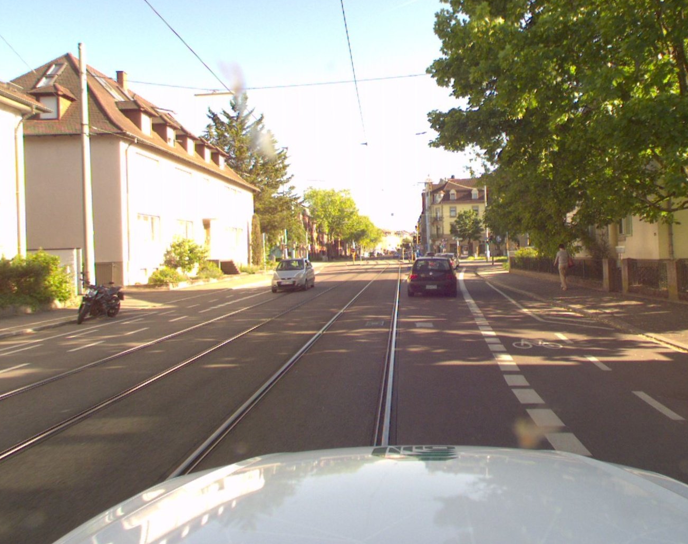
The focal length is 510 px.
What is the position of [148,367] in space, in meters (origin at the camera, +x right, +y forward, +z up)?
(-2.74, 7.88, -1.35)

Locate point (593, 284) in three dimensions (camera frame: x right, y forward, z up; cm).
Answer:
(924, 1779, -44)

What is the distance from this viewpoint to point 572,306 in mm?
13004

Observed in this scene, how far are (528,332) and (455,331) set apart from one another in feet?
4.57

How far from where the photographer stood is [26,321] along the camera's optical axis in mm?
15557

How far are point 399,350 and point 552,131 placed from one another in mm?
5238

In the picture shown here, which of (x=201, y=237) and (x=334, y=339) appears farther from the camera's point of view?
(x=201, y=237)

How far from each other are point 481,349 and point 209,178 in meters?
32.6

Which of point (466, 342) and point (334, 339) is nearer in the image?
point (466, 342)

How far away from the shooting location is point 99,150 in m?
26.1

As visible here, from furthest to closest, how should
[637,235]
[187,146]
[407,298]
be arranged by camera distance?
[187,146]
[637,235]
[407,298]

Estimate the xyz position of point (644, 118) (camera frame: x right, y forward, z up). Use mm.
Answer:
(5051, 7900, 2527)

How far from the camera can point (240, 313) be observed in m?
14.8

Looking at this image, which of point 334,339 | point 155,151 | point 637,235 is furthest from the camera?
point 155,151

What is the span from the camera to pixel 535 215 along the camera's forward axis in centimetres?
2069

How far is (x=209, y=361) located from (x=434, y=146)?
28.7 feet

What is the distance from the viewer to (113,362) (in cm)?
839

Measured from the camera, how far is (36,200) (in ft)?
87.2

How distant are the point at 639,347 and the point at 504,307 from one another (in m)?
5.64

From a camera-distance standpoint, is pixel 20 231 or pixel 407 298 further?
pixel 20 231

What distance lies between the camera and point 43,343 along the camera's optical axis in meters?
11.4

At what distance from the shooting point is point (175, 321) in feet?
45.6

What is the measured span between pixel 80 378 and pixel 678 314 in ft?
36.5
